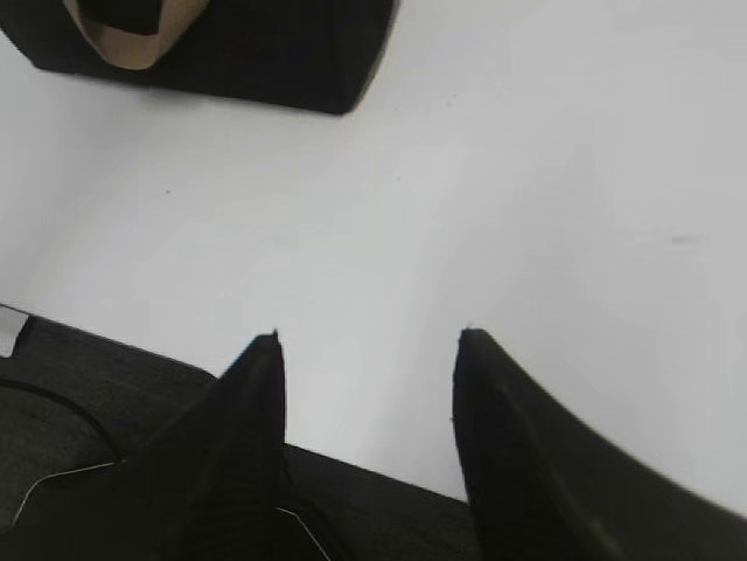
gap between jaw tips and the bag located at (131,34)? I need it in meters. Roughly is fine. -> 0.31 m
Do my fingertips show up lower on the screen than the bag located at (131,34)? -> yes
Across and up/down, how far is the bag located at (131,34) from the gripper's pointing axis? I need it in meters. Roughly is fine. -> left by 0.14 m and up by 0.05 m
